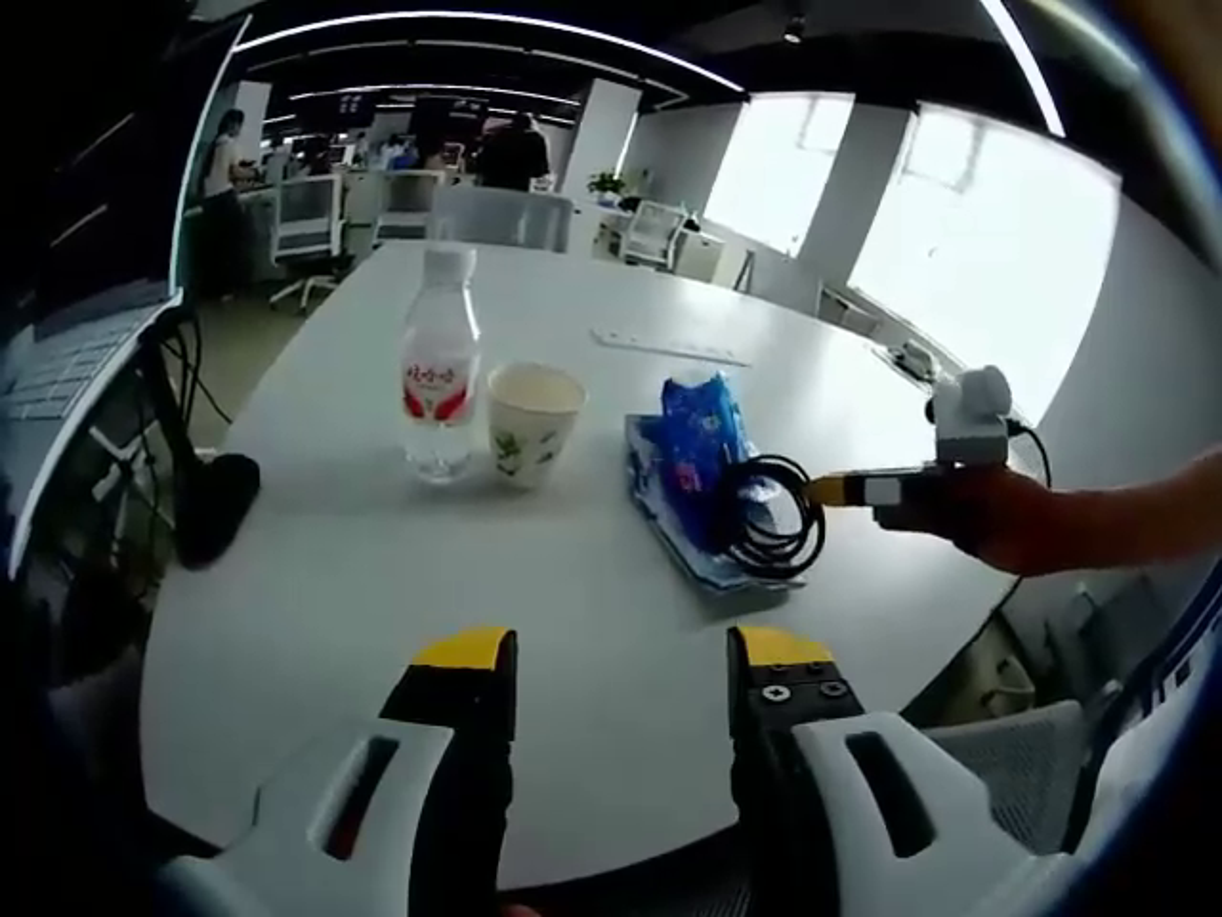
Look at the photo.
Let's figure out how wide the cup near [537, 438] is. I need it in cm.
6 cm
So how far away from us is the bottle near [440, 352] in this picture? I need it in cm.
22 cm
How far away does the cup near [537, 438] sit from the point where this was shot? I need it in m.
0.28 m
